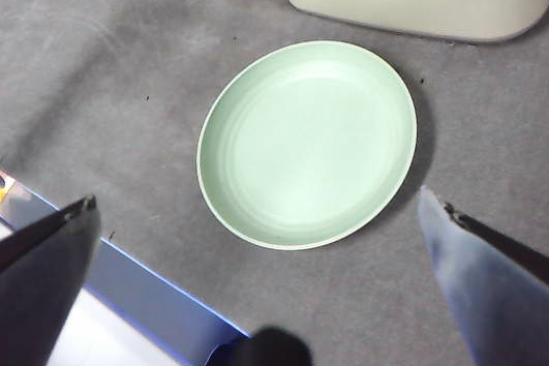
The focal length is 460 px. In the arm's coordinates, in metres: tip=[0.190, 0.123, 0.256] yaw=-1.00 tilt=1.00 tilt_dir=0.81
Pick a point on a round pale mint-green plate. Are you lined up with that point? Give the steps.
Round pale mint-green plate: at (305, 150)
Spot straight below the gripper: (384, 340)
Error right in the image ≈ -0.046 m
Error up in the image ≈ 0.153 m
Image right, in the arm's axes = (cos(yaw), sin(yaw)) = (cos(-1.00), sin(-1.00)) = (0.540, -0.841)
Image up, in the arm's axes = (-sin(yaw), cos(yaw)) = (0.841, 0.540)
Move = error right × image right + error up × image up = -0.046 × (0.540, -0.841) + 0.153 × (0.841, 0.540) = (0.104, 0.121) m
Target = tip + move = (0.190, 0.123) + (0.104, 0.121) = (0.294, 0.244) m
Distance to move = √(0.104² + 0.121²) = 0.160 m
Lined up (within 0.02 m)? 0.160 ≥ 0.02, so no
